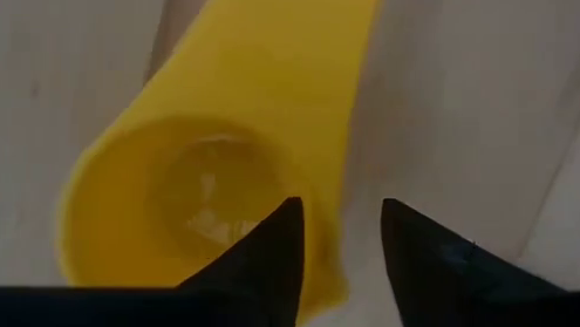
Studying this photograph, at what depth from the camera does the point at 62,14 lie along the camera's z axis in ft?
0.364

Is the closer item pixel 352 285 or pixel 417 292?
pixel 417 292

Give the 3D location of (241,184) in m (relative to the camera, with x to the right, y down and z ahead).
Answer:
(-0.014, 0.006, 0.111)

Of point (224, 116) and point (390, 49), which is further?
point (390, 49)

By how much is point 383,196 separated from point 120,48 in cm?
9.5

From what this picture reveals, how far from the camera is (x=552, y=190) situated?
0.130m

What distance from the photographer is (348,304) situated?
0.137 meters

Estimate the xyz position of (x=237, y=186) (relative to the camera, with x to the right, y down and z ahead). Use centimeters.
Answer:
(-1.5, 0.7, 11.1)

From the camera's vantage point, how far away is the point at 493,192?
0.129 meters

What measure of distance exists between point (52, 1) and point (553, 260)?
0.619ft

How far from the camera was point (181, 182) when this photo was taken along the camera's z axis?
111 millimetres

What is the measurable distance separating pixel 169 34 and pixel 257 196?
0.179 ft

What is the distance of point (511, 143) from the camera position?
0.125 meters

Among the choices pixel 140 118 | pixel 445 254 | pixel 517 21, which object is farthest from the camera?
pixel 517 21

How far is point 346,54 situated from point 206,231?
2.53 inches

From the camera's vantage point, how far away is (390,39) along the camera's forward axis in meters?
0.116

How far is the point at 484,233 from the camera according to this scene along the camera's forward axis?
133mm

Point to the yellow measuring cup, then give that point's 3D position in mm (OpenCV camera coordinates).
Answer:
[212, 191], at (-22, 8, 112)
